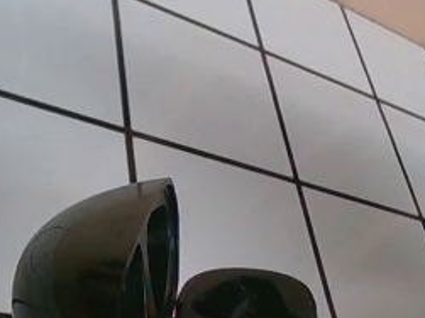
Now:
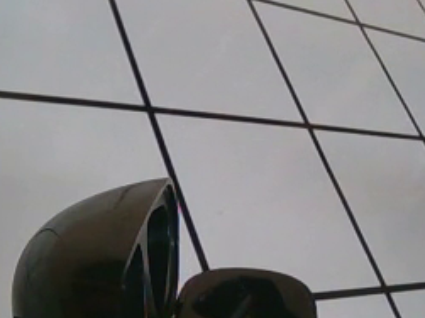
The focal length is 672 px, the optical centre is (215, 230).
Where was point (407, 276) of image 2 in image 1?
out of view
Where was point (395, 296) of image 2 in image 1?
out of view
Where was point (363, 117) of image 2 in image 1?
out of view
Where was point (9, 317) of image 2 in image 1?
out of view
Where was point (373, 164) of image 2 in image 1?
out of view
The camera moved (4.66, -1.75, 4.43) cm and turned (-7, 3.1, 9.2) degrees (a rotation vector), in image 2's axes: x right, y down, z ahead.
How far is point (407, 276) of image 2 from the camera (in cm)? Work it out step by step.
Same point in image 1: out of view, so can't triangulate
Estimated depth ≈ 33.8 cm
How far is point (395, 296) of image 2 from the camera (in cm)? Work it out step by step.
Same point in image 1: out of view, so can't triangulate
Estimated depth ≈ 32.5 cm
